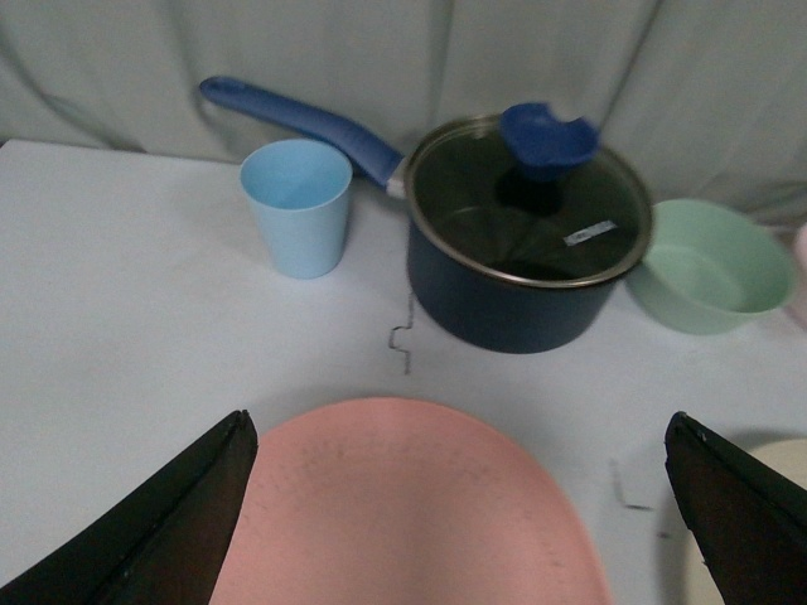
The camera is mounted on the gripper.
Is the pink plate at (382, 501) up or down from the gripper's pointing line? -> Down.
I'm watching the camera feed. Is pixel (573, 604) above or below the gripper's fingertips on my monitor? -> Below.
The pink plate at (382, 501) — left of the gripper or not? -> Yep.
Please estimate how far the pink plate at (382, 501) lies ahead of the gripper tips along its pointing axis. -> 0.124 meters.
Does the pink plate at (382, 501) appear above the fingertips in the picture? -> Nope.
